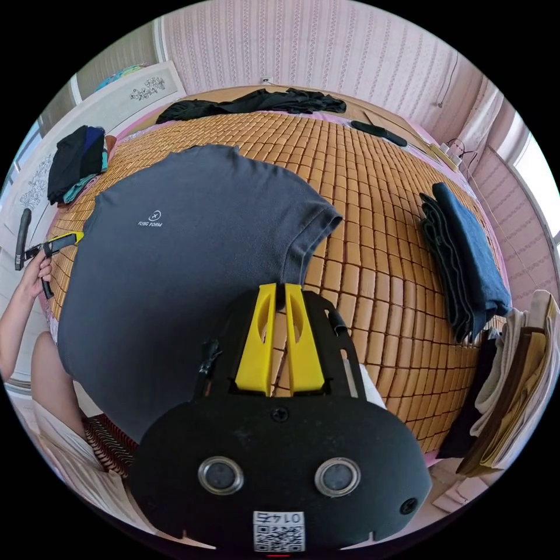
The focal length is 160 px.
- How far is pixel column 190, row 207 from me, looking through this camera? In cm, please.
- Roughly 21.5 centimetres from the viewpoint.
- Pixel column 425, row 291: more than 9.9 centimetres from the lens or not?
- yep
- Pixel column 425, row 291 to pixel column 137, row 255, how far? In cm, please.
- My estimate is 42.5 centimetres.
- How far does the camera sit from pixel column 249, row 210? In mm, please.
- Somewhere near 211 millimetres.
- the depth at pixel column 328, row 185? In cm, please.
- The depth is 23.8 centimetres.
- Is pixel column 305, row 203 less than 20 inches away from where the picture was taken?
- yep
